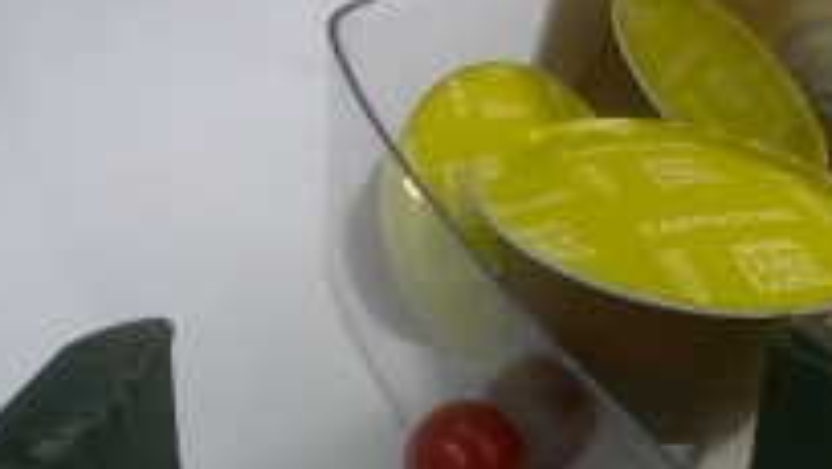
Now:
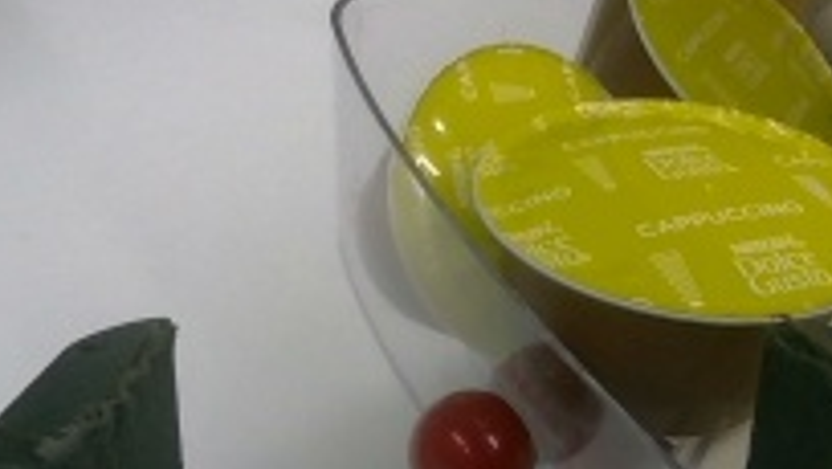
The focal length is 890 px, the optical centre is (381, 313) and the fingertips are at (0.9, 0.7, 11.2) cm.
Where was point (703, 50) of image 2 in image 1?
[686, 74]
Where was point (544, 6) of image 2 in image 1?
[520, 33]
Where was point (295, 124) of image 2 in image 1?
[256, 159]
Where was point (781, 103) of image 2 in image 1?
[760, 127]
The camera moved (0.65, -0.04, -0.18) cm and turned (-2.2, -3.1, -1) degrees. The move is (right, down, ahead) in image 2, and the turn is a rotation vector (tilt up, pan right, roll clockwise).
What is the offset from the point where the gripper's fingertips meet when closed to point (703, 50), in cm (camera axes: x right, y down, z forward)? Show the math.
Same point in image 1: (686, 74)
Lens distortion: small
With the camera's turn undone = (686, 74) rotated by (2.2, 3.1, 1) degrees = (749, 38)
Shift in x = 749 - 703 = 46 px
Pixels from centre = 749 - 381 = 368 px
Depth = (focal length × move right - pixels from centre × move ahead) / shift = (890 × 0.65 - 368 × (-0.18)) / 46 = (578.5 - (-66.24)) / 46 = 644.74 / 46 = 14.0 cm
Right of the camera = (x - centre x) × depth / focal length = (703 - 381) × 14.0 / 890 = 5.1 cm
Down from the camera = (y - centre y) × depth / focal length = (50 - 313) × 14.0 / 890 = -4.1 cm
Offset = (right, down, depth) - fingertips = (5.1, -4.1, 14.0) - (0.9, 0.7, 11.2) = (4.2, -4.8, 2.8) cm
Would closing now pinch that exact spot? no
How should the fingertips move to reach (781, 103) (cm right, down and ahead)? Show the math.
Same point in image 1: (760, 127)
Lens distortion: small
With the camera's turn undone = (760, 127) rotated by (2.2, 3.1, 1) degrees = (826, 93)
Shift in x = 826 - 781 = 45 px
Pixels from centre = 826 - 381 = 445 px
Depth = (focal length × move right - pixels from centre × move ahead) / shift = (890 × 0.65 - 445 × (-0.18)) / 45 = (578.5 - (-80.1)) / 45 = 658.6 / 45 = 14.6 cm
Right of the camera = (x - centre x) × depth / focal length = (781 - 381) × 14.6 / 890 = 6.6 cm
Down from the camera = (y - centre y) × depth / focal length = (103 - 313) × 14.6 / 890 = -3.4 cm
Offset = (right, down, depth) - fingertips = (6.6, -3.4, 14.6) - (0.9, 0.7, 11.2) = (5.7, -4.1, 3.4) cm
Would closing now pinch that exact spot? no
